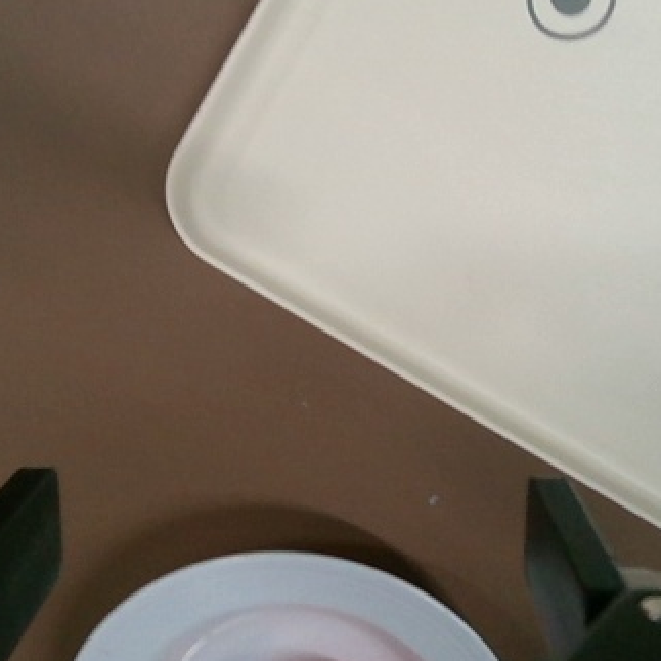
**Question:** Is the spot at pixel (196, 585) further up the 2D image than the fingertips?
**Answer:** No.

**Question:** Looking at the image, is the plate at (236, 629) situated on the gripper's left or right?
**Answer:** Hmm, left.

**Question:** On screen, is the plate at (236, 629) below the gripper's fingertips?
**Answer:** Yes.

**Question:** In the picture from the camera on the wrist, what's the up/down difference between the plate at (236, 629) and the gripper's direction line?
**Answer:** Should be 14.6 cm down.

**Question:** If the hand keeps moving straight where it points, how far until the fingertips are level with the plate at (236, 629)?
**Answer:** Looks like 19.1 cm.

